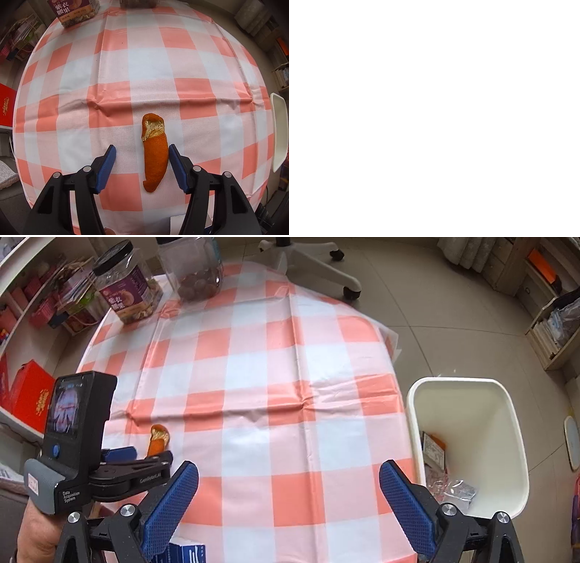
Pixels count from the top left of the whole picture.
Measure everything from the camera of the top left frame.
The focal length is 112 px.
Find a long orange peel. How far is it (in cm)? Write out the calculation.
Location: (155, 155)
Edge pixels: (143, 153), (168, 152)
Size in the image = √((168 − 143)² + (153 − 152)²) = 25 px
Real size ≈ 2.4 cm
Distance from the camera = focal length × real size ÷ size in the image = 112 × 2.4 ÷ 25 = 10.8 cm
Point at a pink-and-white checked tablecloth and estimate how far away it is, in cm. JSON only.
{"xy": [144, 72], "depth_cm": 13.3}
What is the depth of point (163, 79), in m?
0.131
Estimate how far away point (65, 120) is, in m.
0.125
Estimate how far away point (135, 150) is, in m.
0.121
